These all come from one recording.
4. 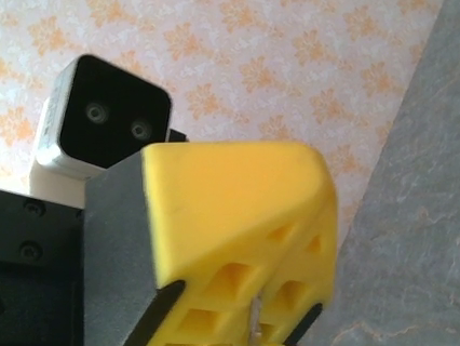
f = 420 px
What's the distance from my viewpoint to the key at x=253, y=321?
3.6 inches
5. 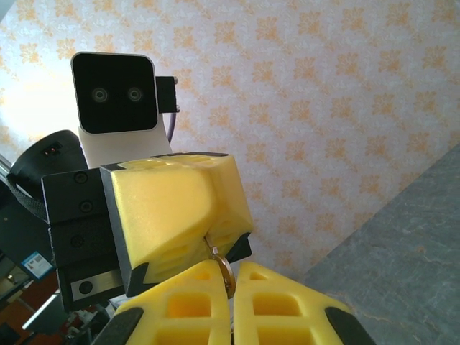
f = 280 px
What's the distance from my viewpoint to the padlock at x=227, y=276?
3.2 inches
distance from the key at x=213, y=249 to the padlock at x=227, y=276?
0.9 inches
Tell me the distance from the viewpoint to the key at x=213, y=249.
4.1 inches
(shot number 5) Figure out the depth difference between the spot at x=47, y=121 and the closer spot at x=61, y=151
19.0 inches
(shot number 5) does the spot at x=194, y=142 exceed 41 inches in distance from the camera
No
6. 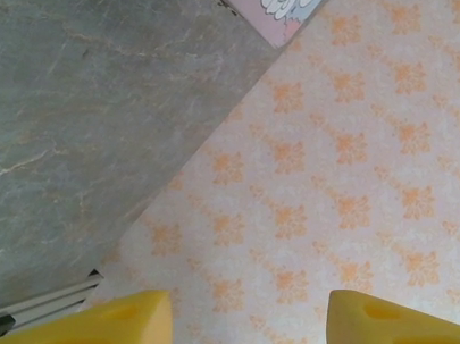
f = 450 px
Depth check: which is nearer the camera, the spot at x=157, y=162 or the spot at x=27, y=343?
The spot at x=27, y=343
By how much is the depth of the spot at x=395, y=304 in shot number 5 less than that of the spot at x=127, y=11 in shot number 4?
9.1 inches
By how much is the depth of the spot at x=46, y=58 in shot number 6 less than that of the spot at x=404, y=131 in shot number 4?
14.3 inches
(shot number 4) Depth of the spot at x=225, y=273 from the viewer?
3.5 inches
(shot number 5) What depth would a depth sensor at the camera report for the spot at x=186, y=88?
25.9 inches
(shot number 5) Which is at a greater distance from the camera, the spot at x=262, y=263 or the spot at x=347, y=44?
The spot at x=262, y=263
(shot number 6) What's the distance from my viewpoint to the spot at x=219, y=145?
27.1 inches
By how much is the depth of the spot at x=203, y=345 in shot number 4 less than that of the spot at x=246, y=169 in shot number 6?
23.1 inches
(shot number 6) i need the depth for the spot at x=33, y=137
10.8 inches
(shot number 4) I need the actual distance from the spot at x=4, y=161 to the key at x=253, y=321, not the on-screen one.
25.9 inches
